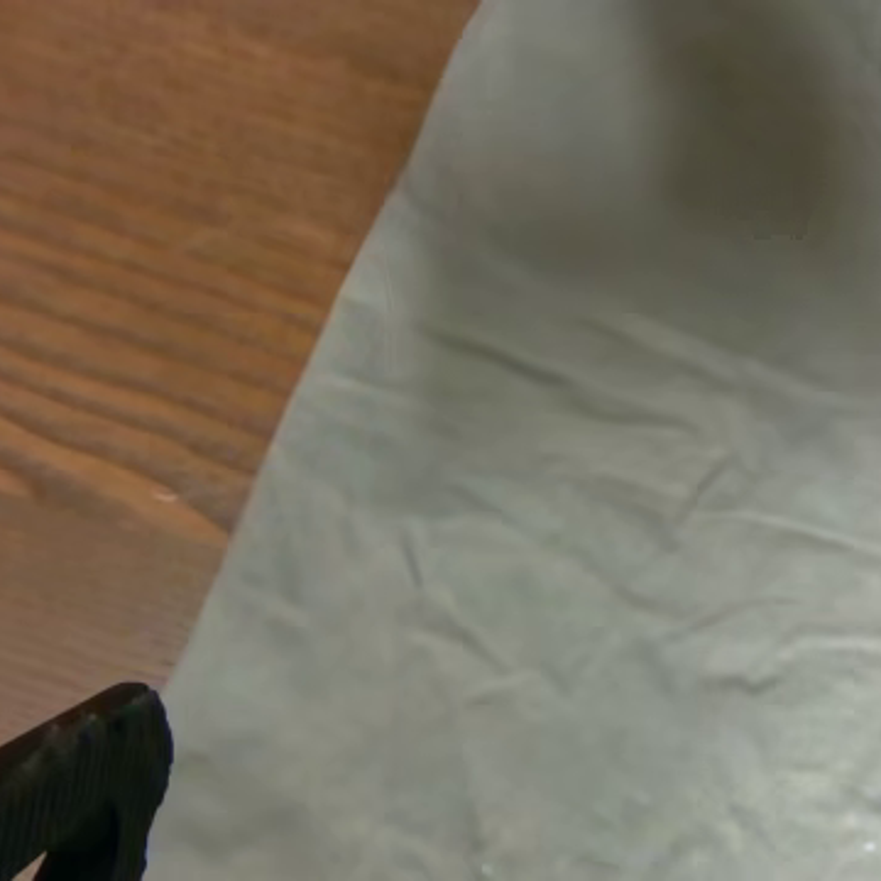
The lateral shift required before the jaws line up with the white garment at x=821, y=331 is 8.0 cm to the right.
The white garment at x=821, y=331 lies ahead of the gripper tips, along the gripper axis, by 15.2 cm.
